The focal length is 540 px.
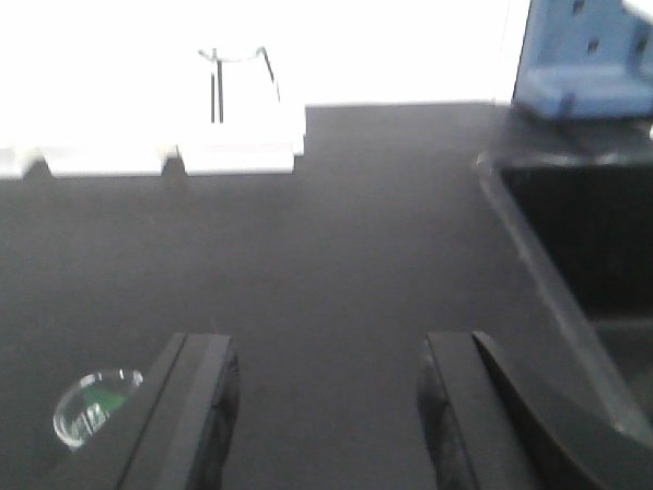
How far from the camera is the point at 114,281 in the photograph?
1.606ft

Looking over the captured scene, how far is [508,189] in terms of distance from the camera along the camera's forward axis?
663 mm

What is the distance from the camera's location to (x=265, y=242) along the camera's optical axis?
1.752 feet

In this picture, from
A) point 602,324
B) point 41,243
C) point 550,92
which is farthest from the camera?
point 602,324

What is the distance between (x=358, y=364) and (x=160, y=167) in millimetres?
371

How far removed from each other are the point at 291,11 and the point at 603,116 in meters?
0.45

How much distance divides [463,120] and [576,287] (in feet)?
0.94

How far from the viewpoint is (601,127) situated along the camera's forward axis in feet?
2.38

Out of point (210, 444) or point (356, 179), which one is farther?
point (356, 179)

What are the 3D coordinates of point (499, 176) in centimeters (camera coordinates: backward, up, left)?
(-63.4, 8.1, -20.3)

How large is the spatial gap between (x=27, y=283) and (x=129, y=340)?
131 mm

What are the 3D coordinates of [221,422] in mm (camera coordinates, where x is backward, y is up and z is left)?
(-104, -34, 20)

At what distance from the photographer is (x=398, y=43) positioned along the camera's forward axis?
77.2 centimetres

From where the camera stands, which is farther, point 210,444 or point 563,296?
point 563,296

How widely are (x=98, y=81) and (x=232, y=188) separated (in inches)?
12.74

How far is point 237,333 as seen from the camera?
43.6cm

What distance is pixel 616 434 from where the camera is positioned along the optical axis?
0.263 feet

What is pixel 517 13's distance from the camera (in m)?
0.74

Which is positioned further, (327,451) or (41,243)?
(41,243)

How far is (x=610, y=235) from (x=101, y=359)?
0.63 m

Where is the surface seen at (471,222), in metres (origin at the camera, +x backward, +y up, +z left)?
(-0.557, 0.023, -0.150)

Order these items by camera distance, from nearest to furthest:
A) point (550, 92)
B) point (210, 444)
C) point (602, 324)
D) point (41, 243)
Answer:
point (210, 444) → point (41, 243) → point (550, 92) → point (602, 324)

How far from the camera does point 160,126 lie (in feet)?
1.97
